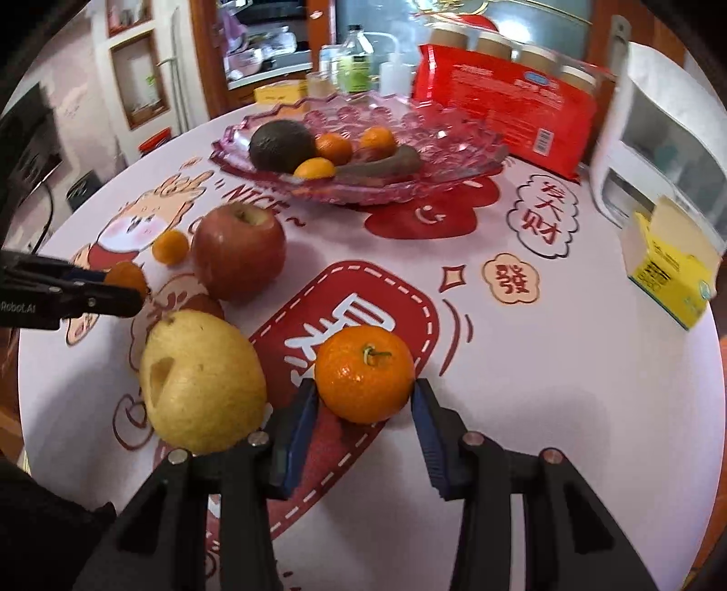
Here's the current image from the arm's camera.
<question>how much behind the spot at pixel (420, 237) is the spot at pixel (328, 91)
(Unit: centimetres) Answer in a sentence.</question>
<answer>It's 20.8 cm deeper.</answer>
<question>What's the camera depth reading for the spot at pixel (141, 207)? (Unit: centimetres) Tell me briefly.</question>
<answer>27.2 cm.</answer>
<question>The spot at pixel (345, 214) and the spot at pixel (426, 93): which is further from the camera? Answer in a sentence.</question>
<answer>The spot at pixel (426, 93) is the more distant one.</answer>
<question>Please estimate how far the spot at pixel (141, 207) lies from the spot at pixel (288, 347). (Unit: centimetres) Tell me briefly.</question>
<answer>~33.2 cm</answer>
